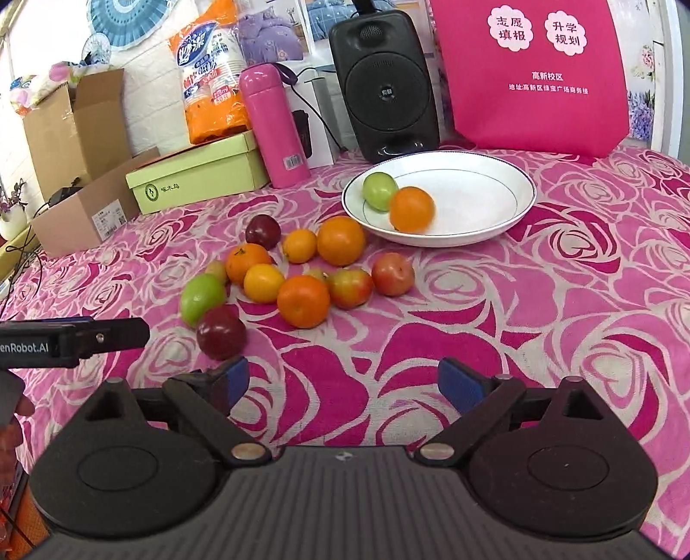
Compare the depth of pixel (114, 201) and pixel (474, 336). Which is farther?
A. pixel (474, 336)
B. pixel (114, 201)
B
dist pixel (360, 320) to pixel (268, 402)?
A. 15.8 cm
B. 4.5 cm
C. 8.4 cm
C
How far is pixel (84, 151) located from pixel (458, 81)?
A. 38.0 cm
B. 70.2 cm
B
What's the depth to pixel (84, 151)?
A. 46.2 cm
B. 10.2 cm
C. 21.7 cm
A
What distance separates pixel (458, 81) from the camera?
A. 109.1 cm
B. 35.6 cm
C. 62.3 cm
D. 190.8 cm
B
